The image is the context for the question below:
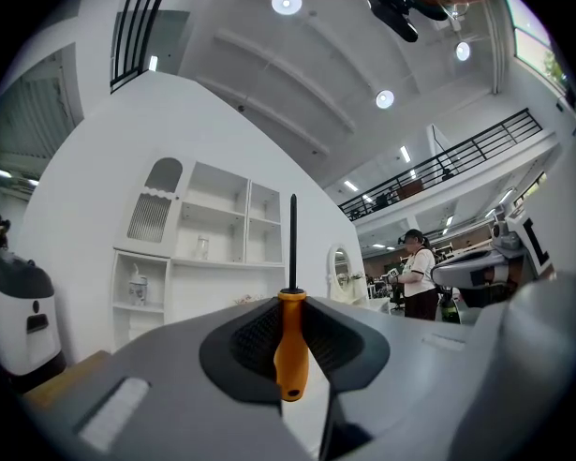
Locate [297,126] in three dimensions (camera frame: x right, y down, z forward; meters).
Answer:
(0.303, -3.480, 4.082)

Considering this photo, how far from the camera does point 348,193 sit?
6.034 metres

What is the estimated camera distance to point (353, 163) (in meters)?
5.072

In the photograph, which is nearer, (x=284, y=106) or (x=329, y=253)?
(x=329, y=253)

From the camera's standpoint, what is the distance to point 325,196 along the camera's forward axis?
2118mm

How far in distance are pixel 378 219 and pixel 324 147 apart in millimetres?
3300

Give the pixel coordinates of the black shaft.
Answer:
(292, 240)

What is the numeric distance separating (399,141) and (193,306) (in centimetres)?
704.0

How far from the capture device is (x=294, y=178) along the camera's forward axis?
5.734ft

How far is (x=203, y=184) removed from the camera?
95.5 centimetres

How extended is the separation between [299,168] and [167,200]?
1709mm

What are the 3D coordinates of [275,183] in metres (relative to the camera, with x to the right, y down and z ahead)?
(-0.133, -0.517, 1.493)

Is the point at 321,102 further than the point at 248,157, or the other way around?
the point at 321,102

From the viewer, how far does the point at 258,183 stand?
101.7 centimetres

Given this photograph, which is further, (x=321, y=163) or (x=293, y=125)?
(x=321, y=163)

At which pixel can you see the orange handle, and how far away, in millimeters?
(289, 346), 93 millimeters

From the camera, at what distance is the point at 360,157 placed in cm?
480.1

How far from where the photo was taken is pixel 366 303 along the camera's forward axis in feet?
5.078

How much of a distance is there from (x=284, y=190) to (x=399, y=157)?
239.63 inches
